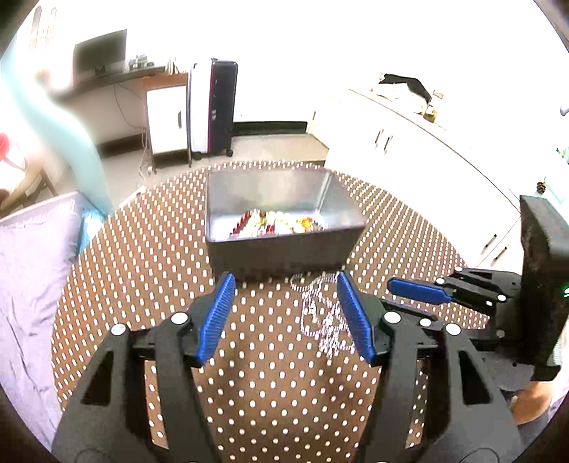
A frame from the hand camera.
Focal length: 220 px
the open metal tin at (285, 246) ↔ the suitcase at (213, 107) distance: 59 inches.
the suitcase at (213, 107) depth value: 53 inches.
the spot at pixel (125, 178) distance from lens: 51 inches.
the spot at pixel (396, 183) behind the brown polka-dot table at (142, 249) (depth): 31 inches.
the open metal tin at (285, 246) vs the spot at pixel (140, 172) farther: The spot at pixel (140, 172).
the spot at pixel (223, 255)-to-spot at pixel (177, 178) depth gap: 5 inches.
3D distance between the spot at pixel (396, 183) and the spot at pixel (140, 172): 66 inches.
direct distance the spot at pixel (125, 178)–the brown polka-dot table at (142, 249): 61 inches.
